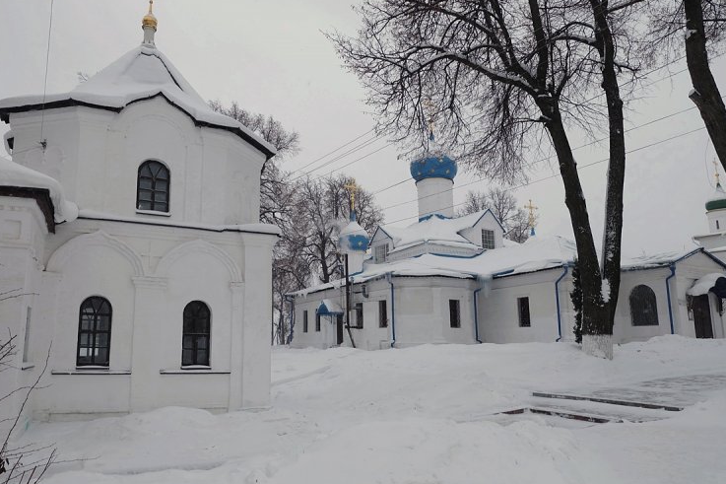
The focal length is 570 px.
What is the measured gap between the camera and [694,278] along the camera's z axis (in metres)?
20.7

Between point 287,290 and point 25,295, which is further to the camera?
point 287,290

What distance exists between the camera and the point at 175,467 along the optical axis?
694 centimetres

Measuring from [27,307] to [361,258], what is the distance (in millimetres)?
19991

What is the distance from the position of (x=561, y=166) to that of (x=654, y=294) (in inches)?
365

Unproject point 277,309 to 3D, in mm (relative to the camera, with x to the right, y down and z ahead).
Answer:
(-7677, 5995, 50730)

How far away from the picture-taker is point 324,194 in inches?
1350

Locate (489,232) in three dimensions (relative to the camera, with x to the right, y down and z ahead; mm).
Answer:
(6283, -493, 28347)

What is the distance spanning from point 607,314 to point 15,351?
1171cm

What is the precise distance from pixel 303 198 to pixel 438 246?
9.86 meters

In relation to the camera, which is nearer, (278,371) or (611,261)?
(611,261)

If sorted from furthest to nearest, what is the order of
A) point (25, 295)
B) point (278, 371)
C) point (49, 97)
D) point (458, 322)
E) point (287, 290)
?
point (287, 290) → point (458, 322) → point (278, 371) → point (49, 97) → point (25, 295)

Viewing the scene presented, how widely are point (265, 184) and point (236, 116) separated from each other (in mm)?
3487

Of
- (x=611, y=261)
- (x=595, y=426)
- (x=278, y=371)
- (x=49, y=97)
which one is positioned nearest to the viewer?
(x=595, y=426)

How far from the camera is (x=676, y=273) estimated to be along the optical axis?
19.8m

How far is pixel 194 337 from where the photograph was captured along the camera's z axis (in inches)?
427

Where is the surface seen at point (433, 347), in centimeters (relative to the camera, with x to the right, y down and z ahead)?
(218, 324, 1752)

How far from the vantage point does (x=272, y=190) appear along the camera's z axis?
85.8 feet

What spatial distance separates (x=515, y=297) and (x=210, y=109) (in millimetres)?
15265

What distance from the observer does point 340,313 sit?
26469 millimetres

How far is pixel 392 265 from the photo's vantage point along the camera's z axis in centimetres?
2544

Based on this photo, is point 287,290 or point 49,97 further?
point 287,290

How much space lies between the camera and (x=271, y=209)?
25900mm
